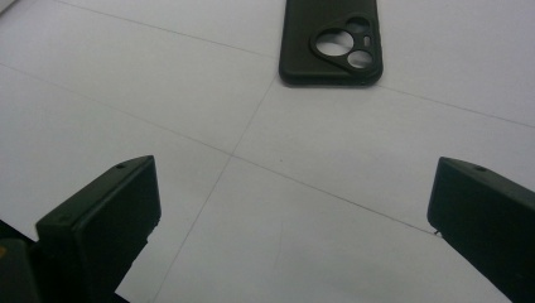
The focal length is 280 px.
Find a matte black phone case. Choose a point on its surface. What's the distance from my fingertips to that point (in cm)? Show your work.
Where the fingertips would meet: at (288, 167), depth ≈ 11.2 cm
Matte black phone case: at (314, 17), depth ≈ 23.2 cm
Ahead = object depth − fingertip depth = 23.2 − 11.2 = 12.0 cm
Right of the fingertips ≈ 3.2 cm
Down from the fingertips ≈ -12.0 cm
Total distance = √(ahead² + right² + down²) = √(12.0² + 3.2² + (-12.0)²) = 17.3 cm
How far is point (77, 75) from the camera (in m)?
0.25
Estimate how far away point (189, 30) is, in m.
0.26
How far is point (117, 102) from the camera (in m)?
0.23
